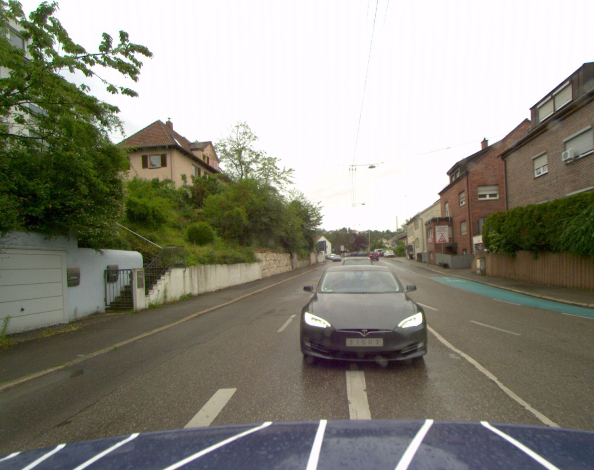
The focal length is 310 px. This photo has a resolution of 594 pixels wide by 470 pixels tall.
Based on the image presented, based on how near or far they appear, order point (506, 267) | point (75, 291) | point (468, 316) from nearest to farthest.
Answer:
point (468, 316) < point (75, 291) < point (506, 267)

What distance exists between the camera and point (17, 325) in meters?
8.35

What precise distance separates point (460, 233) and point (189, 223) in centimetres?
2511

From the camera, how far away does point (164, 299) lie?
40.8 feet

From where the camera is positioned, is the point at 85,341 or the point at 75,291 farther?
the point at 75,291

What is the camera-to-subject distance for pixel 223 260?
716 inches

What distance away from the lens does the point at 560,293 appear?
11770 mm

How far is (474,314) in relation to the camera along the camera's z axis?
28.1 feet

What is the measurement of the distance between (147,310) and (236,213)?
34.2 feet

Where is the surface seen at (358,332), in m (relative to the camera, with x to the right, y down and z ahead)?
(0.86, 1.35, 4.16)

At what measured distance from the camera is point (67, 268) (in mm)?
10098

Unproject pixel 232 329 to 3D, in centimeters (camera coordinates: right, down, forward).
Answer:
(-164, 248, 822)

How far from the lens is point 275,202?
3019cm

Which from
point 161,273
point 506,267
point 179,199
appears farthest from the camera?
point 179,199

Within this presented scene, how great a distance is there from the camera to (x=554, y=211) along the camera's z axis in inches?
491

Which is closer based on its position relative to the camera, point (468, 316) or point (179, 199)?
point (468, 316)

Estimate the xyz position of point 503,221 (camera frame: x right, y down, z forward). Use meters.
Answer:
(11.45, -0.73, 16.49)

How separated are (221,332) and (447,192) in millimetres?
33549

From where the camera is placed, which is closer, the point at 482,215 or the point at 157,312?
the point at 157,312

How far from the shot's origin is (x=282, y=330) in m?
7.63

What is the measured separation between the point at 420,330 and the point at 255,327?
4919mm

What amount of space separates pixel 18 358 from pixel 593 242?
17131mm

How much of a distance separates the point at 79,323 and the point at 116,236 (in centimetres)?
290
